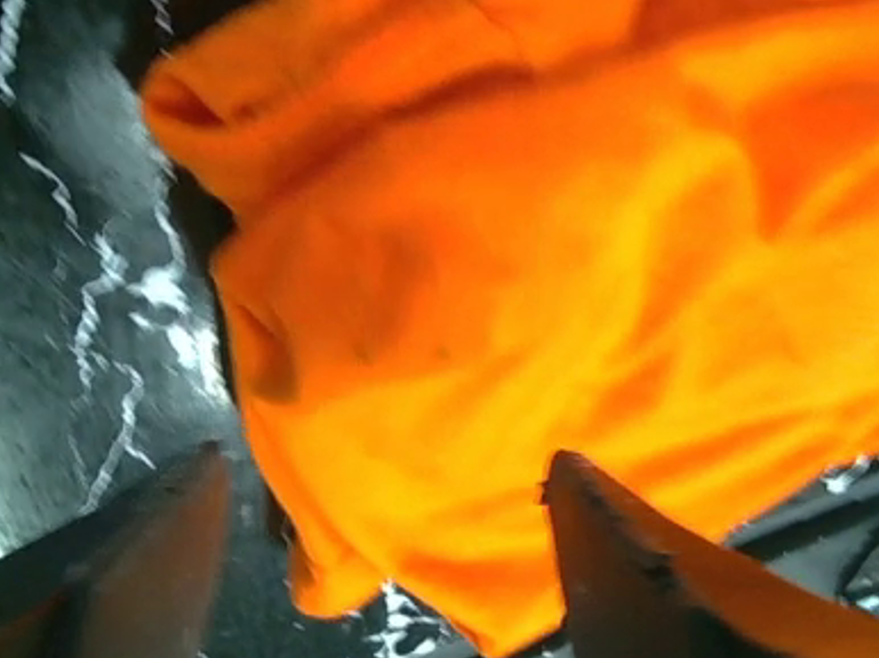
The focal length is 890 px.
- How far forward along the tool axis does the orange cloth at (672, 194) sit relative to the gripper's fingertips?
- 49 millimetres
- Could you tell me how far to the left or right the orange cloth is from the fingers?
- 53 millimetres to the right
